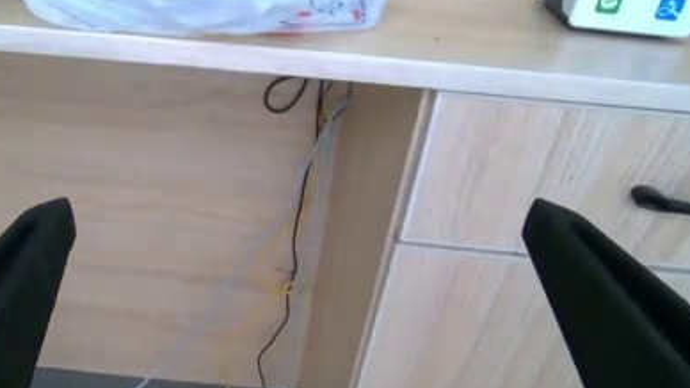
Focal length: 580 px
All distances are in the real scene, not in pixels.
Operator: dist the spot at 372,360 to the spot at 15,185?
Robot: 75.9 cm
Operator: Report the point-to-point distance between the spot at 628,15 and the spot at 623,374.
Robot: 45.0 cm
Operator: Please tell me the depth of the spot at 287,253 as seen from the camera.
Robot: 105.1 cm
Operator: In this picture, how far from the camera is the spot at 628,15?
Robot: 48.6 cm
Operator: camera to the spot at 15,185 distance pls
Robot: 95.5 cm
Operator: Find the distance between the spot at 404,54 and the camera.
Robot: 40.8 cm
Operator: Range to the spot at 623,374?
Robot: 10.2 cm
